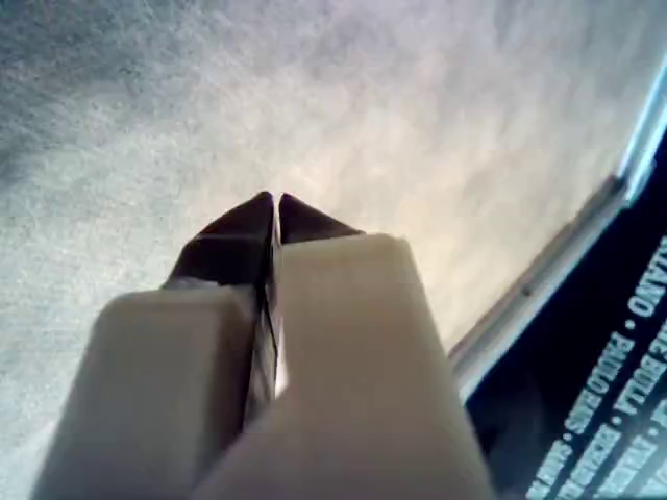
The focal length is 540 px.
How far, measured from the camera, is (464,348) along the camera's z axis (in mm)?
346
